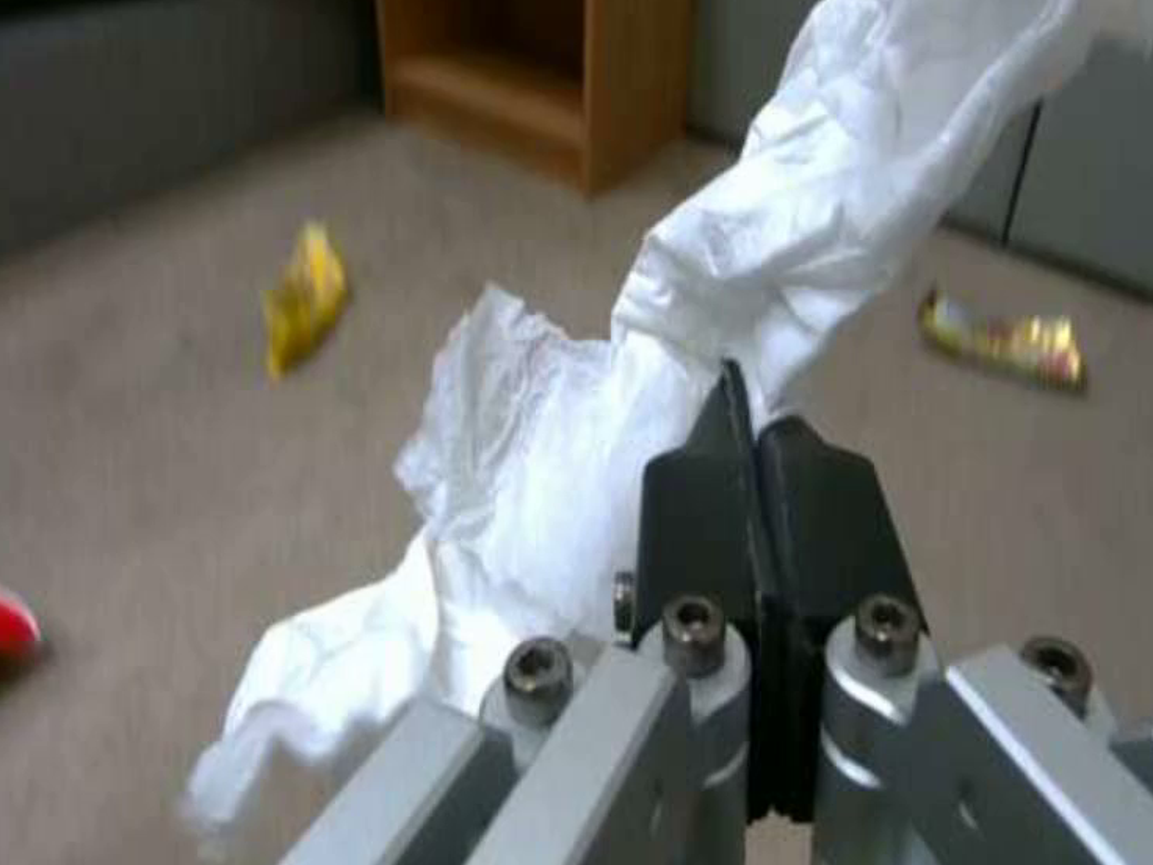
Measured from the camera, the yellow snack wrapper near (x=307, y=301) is 81 centimetres away.
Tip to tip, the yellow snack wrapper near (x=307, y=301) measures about 14 centimetres.
